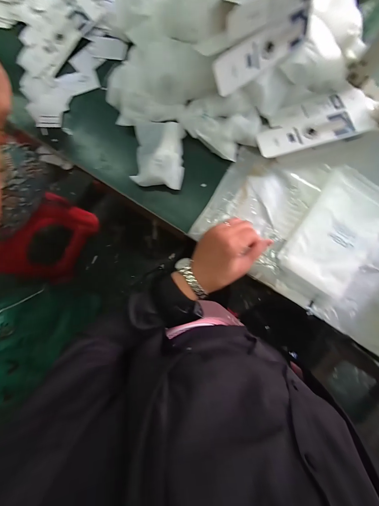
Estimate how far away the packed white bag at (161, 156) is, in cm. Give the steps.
Edge pixels: (171, 121), (171, 189)
True size ≈ 12.7 cm
Size in the image = 189 - 121 = 68 px
Focal length ≈ 230 px
Distance from the camera = focal length · true size / size in the image = 230 · 12.7 / 68 = 43.0 cm
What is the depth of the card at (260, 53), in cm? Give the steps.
Edge pixels: (215, 82), (307, 19)
True size ≈ 16.9 cm
Size in the image = √((307 - 215)² + (82 - 19)²) = 112 px
Distance from the camera = focal length · true size / size in the image = 230 · 16.9 / 112 = 34.7 cm
